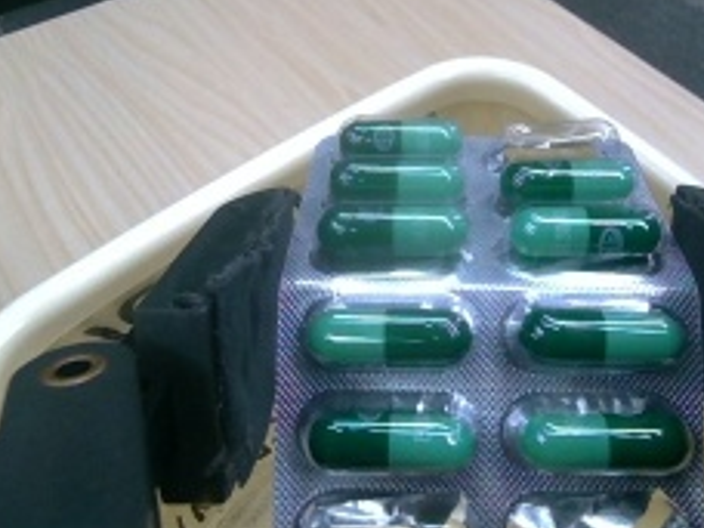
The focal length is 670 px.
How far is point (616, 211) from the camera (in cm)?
8.4
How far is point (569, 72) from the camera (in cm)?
41.5
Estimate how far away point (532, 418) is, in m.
0.076
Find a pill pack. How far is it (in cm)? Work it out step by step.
Pixel: (489, 396)
Edges: (280, 337), (700, 333)
Size in pixels = √((700 - 280)² + (337 - 333)²) = 420 px
Actual size ≈ 4.9 cm
Distance from the camera = focal length · actual size / size in pixels = 670 · 4.9 / 420 = 7.8 cm
